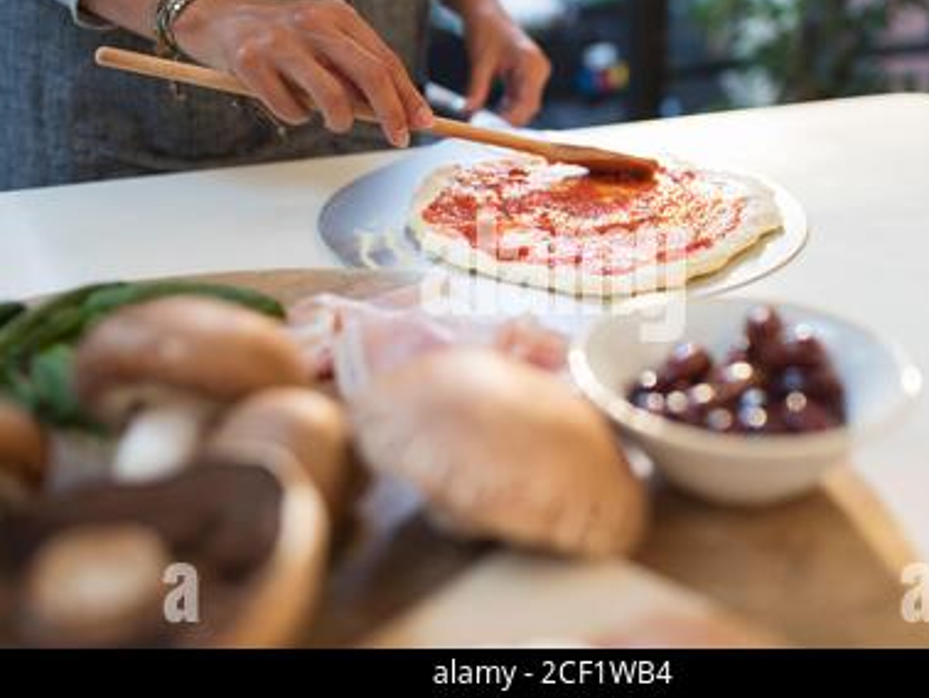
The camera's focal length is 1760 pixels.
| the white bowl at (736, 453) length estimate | 13.4 cm |
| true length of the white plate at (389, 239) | 26.5 cm |
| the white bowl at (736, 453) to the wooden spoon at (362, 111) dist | 37.3 cm |
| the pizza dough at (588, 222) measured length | 20.3 cm |
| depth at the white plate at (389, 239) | 97.0 cm |
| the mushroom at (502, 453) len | 11.4 cm |
